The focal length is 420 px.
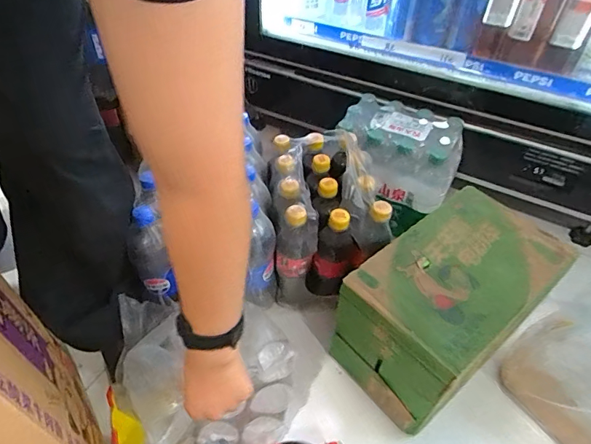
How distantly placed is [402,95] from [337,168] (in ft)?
0.83

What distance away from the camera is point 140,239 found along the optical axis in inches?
24.66

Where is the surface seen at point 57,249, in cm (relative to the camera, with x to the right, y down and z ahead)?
(-31.0, 3.6, 53.1)

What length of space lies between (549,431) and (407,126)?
1.827 feet

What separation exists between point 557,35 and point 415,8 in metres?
0.26

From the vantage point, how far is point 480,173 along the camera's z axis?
93.3cm

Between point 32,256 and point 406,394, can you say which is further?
point 406,394

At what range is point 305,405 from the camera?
687mm

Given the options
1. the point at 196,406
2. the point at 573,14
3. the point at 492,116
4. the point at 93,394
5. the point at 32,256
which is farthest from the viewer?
the point at 492,116

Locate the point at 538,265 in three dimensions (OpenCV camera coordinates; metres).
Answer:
(0.351, 0.064, 0.640)

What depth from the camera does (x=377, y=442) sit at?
2.172 feet

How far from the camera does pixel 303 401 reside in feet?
2.27

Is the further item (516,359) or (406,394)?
(516,359)

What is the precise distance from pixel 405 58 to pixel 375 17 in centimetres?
10.8

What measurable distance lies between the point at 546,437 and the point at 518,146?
1.732 feet

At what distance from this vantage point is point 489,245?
0.64 m

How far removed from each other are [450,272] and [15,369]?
54.1cm

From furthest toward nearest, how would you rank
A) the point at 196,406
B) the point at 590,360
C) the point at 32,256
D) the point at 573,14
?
1. the point at 573,14
2. the point at 590,360
3. the point at 32,256
4. the point at 196,406

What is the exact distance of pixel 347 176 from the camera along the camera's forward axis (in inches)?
25.92

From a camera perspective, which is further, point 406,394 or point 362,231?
point 362,231

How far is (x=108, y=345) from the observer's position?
698 millimetres

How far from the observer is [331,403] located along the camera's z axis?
69.5cm

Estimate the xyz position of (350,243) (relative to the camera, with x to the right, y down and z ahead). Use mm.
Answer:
(87, 36, 696)
